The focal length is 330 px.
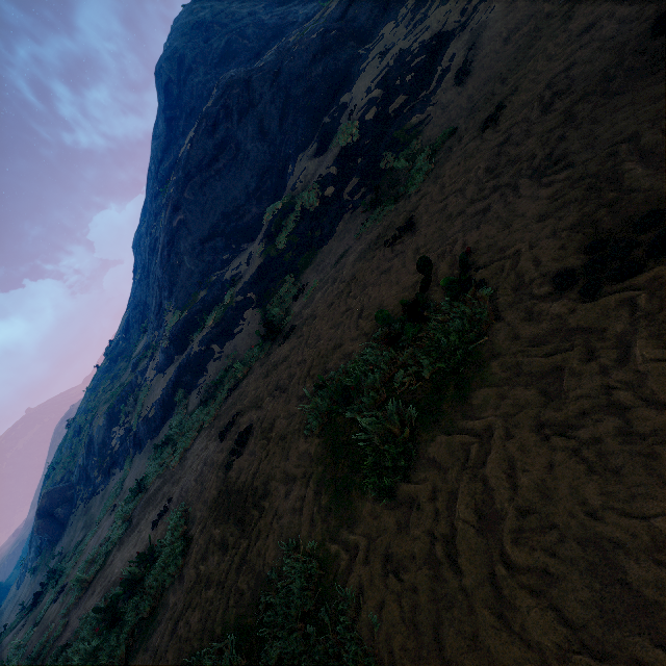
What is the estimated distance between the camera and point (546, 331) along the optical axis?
2.50 meters

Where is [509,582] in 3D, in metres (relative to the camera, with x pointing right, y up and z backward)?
(0.90, -1.27, -1.70)

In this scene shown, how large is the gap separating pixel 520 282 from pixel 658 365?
1.47 meters

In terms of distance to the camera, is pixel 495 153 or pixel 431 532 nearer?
pixel 431 532

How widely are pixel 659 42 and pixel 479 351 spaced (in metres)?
4.14

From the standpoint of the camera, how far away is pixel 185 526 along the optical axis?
238 inches

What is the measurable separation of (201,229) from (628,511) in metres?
22.8

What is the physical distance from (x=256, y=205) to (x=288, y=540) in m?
19.8

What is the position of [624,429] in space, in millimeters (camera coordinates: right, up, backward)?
(1511, -498, -1724)

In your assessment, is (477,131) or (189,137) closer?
(477,131)

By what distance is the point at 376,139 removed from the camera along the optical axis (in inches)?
462

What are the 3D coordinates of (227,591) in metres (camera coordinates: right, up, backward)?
(-1.18, -2.88, -3.71)

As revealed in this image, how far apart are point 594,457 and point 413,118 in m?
11.7

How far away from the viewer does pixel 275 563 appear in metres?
3.33

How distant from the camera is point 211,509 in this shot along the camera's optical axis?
18.6ft

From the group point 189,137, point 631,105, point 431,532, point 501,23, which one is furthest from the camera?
point 189,137

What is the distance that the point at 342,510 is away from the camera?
3.05 m

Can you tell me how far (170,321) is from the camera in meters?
19.7

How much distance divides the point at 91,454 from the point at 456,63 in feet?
103

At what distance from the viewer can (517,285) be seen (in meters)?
3.08

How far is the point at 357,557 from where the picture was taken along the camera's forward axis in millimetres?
2551

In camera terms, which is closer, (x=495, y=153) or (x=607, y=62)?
(x=607, y=62)

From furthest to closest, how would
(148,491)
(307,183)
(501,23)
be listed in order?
(307,183), (148,491), (501,23)
